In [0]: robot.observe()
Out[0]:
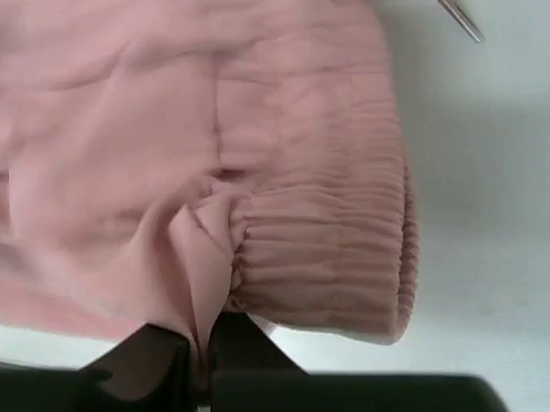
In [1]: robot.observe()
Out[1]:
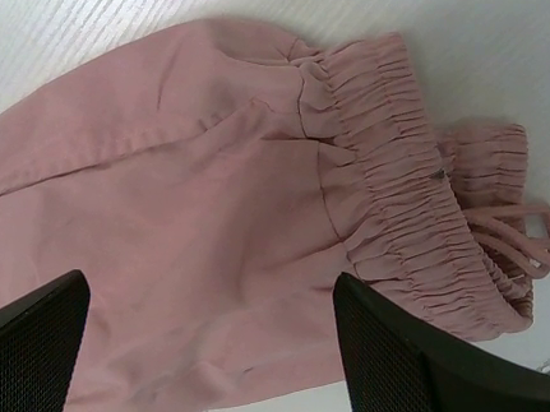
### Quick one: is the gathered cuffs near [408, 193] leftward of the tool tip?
no

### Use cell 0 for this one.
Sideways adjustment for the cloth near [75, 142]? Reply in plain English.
Should be 5.3 cm left.

